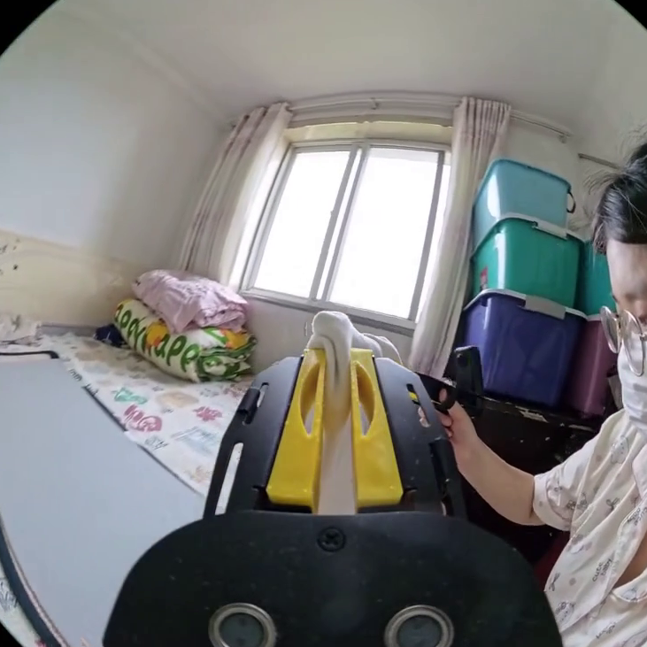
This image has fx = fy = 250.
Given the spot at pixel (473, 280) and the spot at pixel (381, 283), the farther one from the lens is the spot at pixel (381, 283).
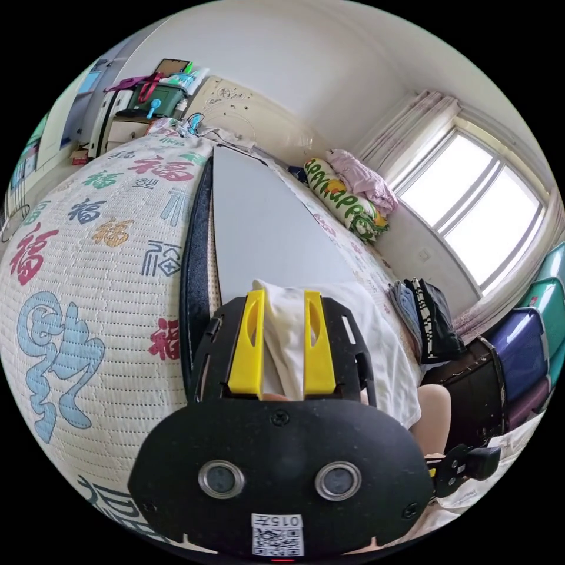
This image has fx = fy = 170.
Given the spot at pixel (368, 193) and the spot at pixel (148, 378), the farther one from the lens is the spot at pixel (368, 193).
